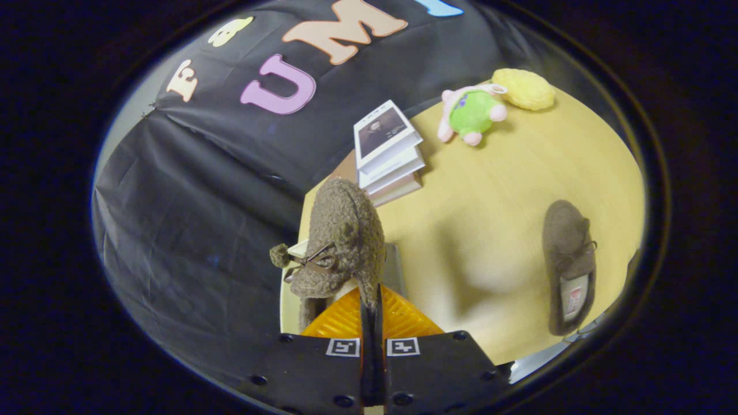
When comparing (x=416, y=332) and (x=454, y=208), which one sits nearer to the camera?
(x=416, y=332)

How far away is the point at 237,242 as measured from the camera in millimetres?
667

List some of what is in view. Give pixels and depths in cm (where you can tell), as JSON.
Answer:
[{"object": "pale wooden table", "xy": [490, 230], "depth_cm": 28.1}, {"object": "green plush toy", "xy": [473, 112], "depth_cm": 29.4}, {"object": "fuzzy brown shoe", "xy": [340, 242]}]

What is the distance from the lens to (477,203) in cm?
32.0

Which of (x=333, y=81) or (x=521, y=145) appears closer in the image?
(x=521, y=145)

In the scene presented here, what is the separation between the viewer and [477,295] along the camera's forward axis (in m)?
0.25

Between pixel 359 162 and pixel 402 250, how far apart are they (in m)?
0.25

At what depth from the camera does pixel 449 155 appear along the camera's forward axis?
408 mm

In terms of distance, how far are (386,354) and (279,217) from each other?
3.141 ft

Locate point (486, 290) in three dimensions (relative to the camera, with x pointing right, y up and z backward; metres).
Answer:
(0.181, -0.138, -0.241)

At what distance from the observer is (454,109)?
323mm

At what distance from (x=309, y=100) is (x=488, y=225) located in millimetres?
803

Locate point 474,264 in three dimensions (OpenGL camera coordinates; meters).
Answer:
(0.170, -0.096, -0.275)

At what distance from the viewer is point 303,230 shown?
30.00 inches

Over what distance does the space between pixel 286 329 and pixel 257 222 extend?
2.201ft

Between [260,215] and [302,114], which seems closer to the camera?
[302,114]

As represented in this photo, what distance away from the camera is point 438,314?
0.901 feet

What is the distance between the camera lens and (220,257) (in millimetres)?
583
